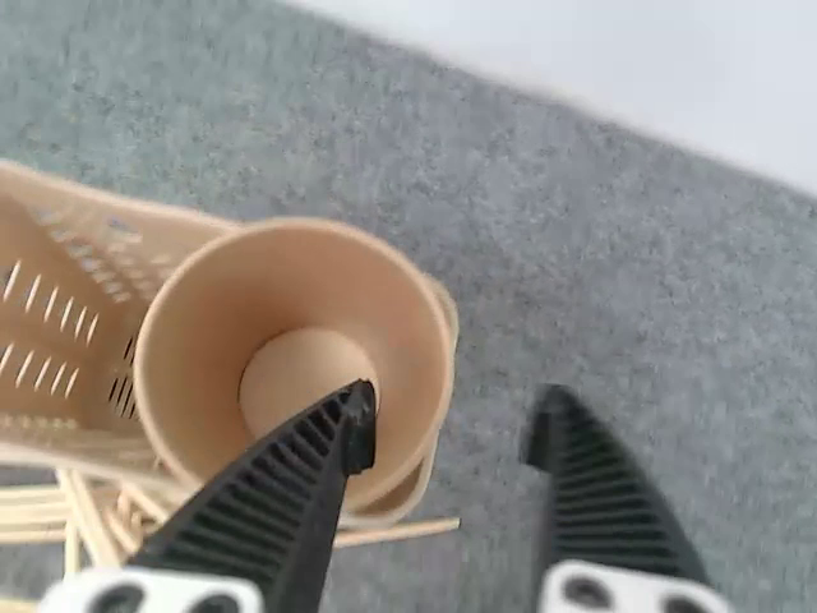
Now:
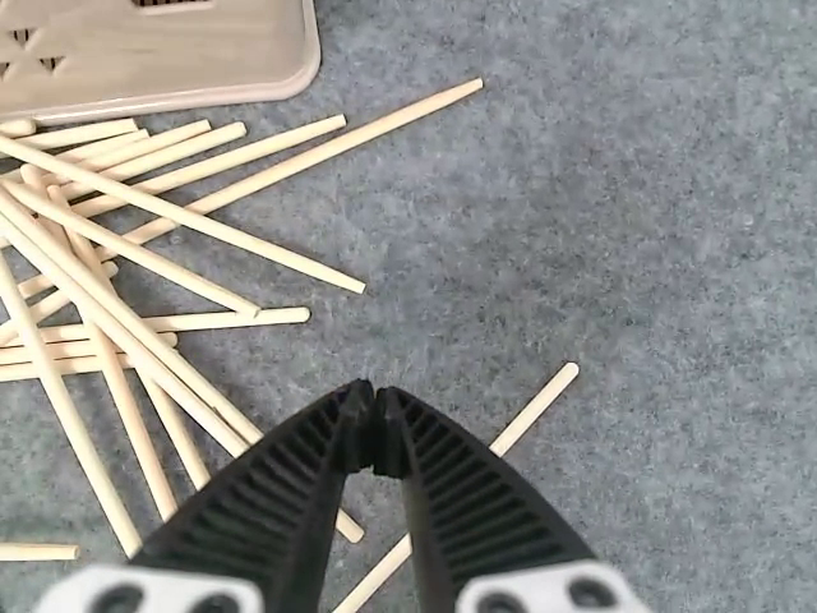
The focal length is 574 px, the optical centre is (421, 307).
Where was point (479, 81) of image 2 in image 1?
[457, 523]
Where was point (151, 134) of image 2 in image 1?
hidden
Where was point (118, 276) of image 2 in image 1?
hidden
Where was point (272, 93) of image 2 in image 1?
hidden
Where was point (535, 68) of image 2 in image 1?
[498, 524]
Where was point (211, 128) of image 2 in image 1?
hidden
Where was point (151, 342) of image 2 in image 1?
out of view
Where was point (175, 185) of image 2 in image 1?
hidden
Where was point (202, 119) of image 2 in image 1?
hidden
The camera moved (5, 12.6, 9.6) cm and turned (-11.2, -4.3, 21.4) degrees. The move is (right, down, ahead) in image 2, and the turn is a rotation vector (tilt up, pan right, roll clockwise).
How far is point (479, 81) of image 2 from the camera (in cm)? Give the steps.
In image 1: (457, 523)
Lens distortion: small
Corrected for the turn = (457, 523) rotated by (11.2, 4.3, -21.4) degrees = (550, 372)
Parallax in y = 372 - 81 = 291 px
Pixels from centre = 372 - 307 = 65 px
Depth = (focal length · move down - pixels from centre · move ahead) / parallax = (574 · 12.6 - 65 · 9.6) / 291 = (7232.4 - 624) / 291 = 6608.4 / 291 = 22.7 cm
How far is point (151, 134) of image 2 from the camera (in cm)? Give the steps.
In image 1: hidden, so can't triangulate
Depth by eye ≈ 21.7 cm
